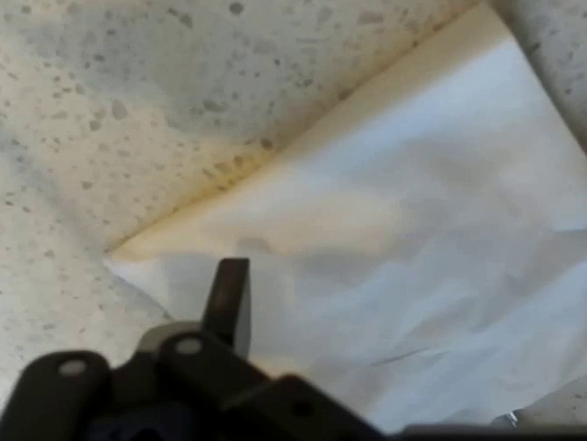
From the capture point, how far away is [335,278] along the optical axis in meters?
0.180

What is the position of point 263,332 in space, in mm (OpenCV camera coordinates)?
(-9, 33, 192)

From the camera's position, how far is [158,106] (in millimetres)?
162

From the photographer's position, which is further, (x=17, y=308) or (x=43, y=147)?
(x=17, y=308)

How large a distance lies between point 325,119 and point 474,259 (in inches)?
2.19

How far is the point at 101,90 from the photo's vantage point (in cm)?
16.0

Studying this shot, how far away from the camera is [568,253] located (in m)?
0.172

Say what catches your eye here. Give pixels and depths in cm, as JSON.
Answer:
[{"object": "paper towel", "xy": [409, 223], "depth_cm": 17.0}]

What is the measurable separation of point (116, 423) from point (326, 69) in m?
0.093

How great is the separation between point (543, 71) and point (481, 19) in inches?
0.86

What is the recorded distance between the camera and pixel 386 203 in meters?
0.167

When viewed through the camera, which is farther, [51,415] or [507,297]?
[507,297]

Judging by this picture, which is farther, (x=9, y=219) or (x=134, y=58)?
(x=9, y=219)

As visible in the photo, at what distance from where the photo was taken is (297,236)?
0.572 feet

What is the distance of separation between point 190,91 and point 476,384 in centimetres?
12.0

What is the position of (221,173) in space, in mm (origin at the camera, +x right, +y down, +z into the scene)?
(-19, -12, 172)

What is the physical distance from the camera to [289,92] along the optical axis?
0.159m

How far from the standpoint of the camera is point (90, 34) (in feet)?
0.500
